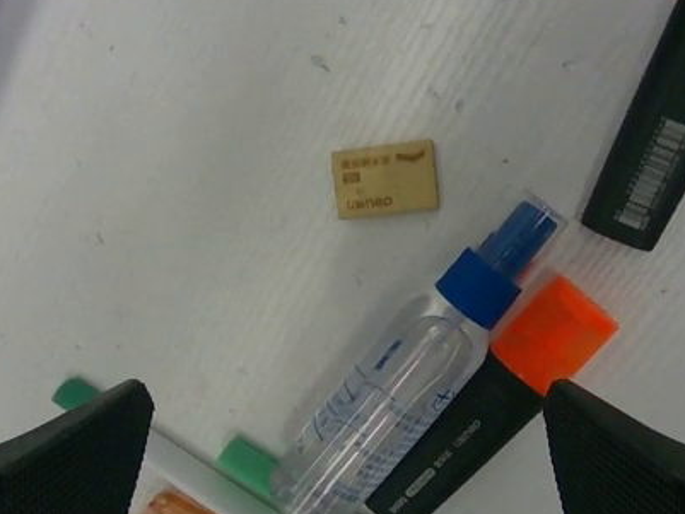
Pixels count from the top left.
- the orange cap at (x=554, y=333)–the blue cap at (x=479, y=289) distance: 30 millimeters
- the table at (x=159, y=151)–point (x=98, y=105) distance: 27 millimeters
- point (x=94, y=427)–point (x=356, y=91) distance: 142 millimeters
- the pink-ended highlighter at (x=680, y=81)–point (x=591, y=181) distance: 38 millimeters
